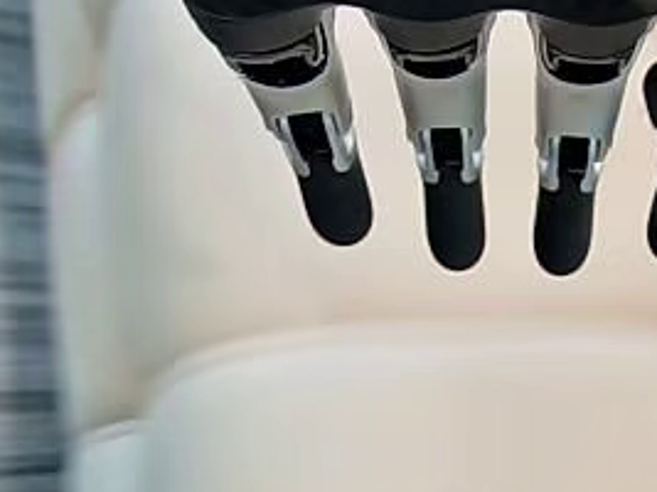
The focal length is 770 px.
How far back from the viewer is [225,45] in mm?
124

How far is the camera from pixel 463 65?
142 millimetres

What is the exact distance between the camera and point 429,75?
5.70 inches

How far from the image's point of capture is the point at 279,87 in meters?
0.142

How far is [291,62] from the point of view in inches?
5.39

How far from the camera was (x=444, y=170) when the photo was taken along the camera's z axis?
0.519ft

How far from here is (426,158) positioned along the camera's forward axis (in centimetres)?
15.9

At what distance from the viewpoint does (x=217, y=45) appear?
12.6 centimetres
